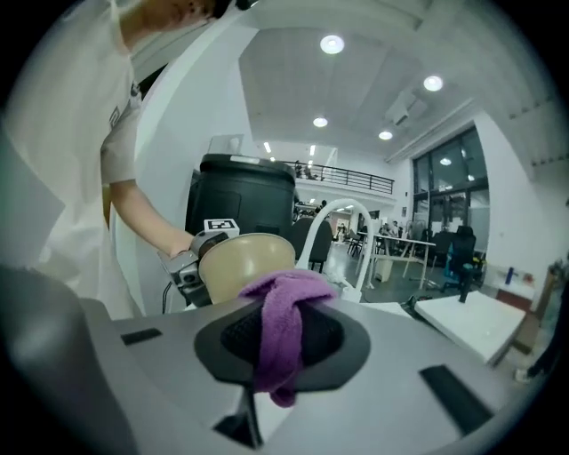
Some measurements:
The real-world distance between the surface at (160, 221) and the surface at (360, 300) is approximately 177 cm.
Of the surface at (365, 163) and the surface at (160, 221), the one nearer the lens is the surface at (160, 221).
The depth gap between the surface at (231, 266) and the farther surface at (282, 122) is 482 cm.
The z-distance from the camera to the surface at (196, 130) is 45 cm.
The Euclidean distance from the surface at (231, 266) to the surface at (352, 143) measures 718 cm.
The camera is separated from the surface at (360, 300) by 128 cm.
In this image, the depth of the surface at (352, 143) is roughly 526 cm.
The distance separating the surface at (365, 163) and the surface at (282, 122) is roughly 430 cm.
